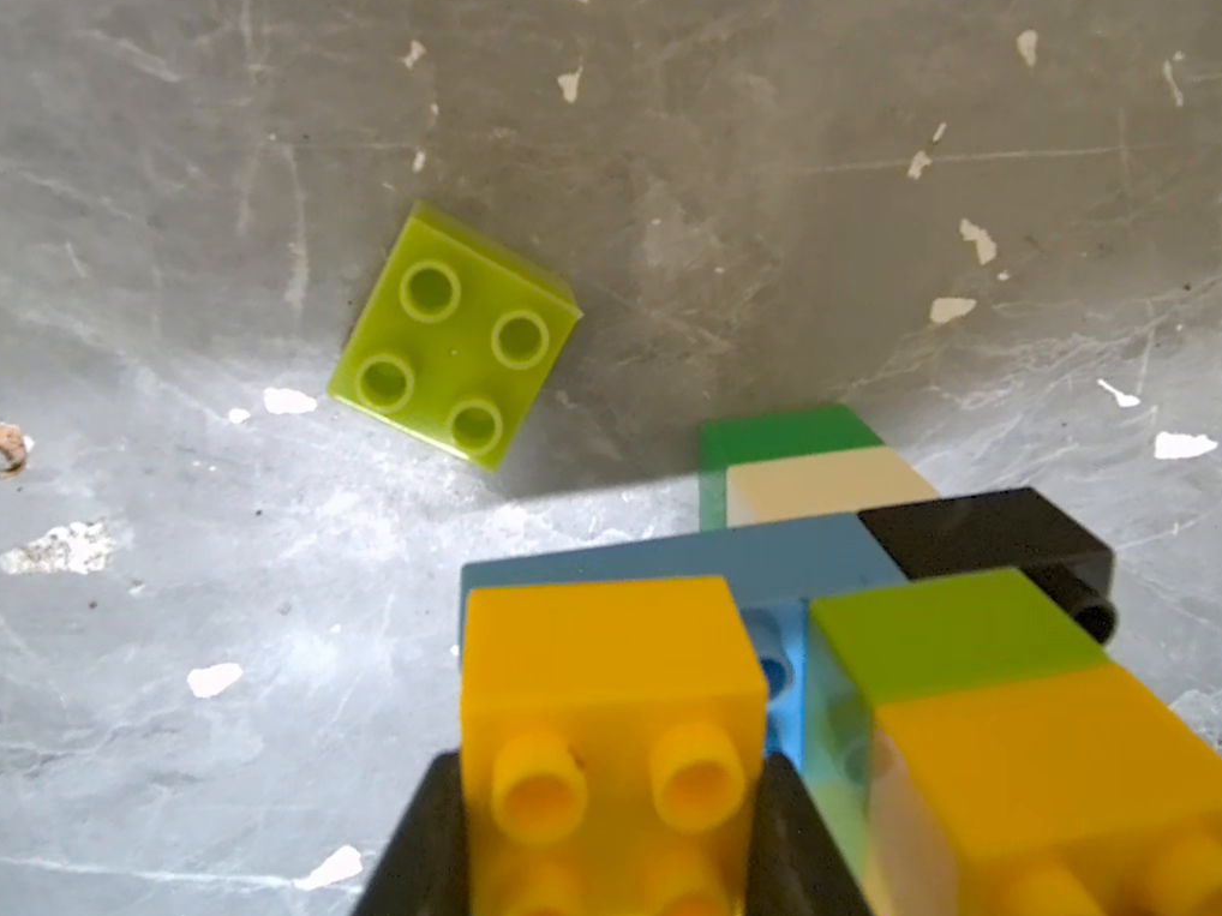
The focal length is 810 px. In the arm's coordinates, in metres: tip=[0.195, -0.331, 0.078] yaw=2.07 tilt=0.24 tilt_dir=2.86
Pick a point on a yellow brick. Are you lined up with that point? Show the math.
Yellow brick: pixel (615, 693)
Going straight down, the gripper lands at: (593, 807)
Offset right in the picture ≈ 0.001 m
Offset up in the picture ≈ 0.019 m
Picture right, in the arm's axes = (cos(yaw), sin(yaw)) = (cos(2.07), sin(2.07)) = (-0.479, 0.878)
Picture up, in the arm's axes = (-sin(yaw), cos(yaw)) = (-0.878, -0.479)
Move = offset right × picture right + offset up × picture up = 0.001 × (-0.479, 0.878) + 0.019 × (-0.878, -0.479) = (-0.017, -0.008) m
New position = tip + move = (0.195, -0.331) + (-0.017, -0.008) = (0.178, -0.339) m
Length of the move = √((-0.017)² + (-0.008)²) = 0.019 m
Lined up (within 0.02 m)? 0.019 < 0.02, so yes
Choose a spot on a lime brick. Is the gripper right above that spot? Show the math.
Lime brick: pixel (471, 318)
Going straight down, the gripper lands at: (593, 807)
Offset right in the picture ≈ -0.011 m
Offset up in the picture ≈ 0.042 m
Picture right, in the arm's axes = (cos(yaw), sin(yaw)) = (cos(2.07), sin(2.07)) = (-0.479, 0.878)
Picture up, in the arm's axes = (-sin(yaw), cos(yaw)) = (-0.878, -0.479)
Move = offset right × picture right + offset up × picture up = -0.011 × (-0.479, 0.878) + 0.042 × (-0.878, -0.479) = (-0.032, -0.030) m
New position = tip + move = (0.195, -0.331) + (-0.032, -0.030) = (0.163, -0.361) m
Length of the move = √((-0.032)² + (-0.030)²) = 0.044 m
Lined up (within 0.02 m)? 0.044 ≥ 0.02, so no
